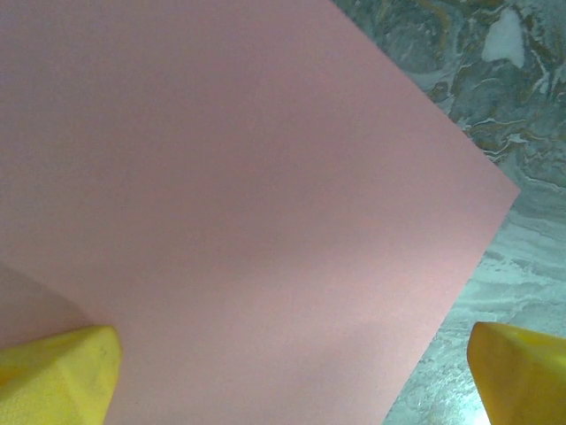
Can you see whether the paper seen at (248, 177) or the surface at (417, 228) is farther from the camera? Answer in a sentence.
For the paper seen at (248, 177) versus the surface at (417, 228), the deeper object is the surface at (417, 228).
The surface at (425, 389) is it farther from camera than the surface at (226, 14)?
yes
Would you say the surface at (124, 259) lies more than 70 millimeters from where the camera is?
yes
Estimate how far from the lens the surface at (478, 365) is. Answer in a sentence.
The surface at (478, 365) lies at roughly 88 millimeters from the camera.
